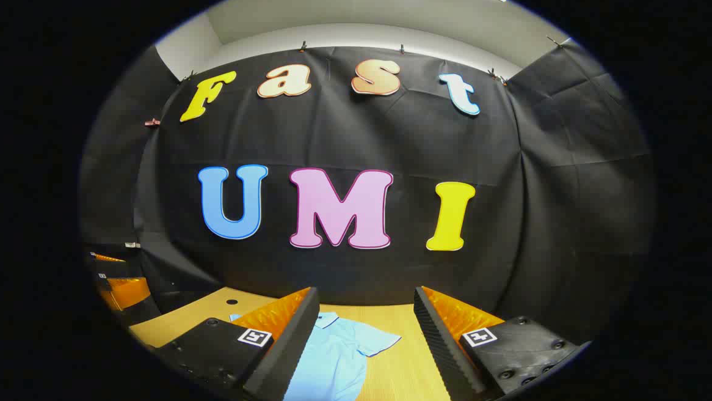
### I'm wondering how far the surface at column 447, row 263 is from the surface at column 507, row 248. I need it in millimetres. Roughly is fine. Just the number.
308

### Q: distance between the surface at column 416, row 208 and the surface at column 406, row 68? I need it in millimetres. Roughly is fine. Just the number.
751

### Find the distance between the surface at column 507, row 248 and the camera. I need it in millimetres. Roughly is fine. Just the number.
666

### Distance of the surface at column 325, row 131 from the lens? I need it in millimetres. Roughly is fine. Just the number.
675

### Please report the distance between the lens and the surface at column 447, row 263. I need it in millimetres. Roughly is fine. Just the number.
703

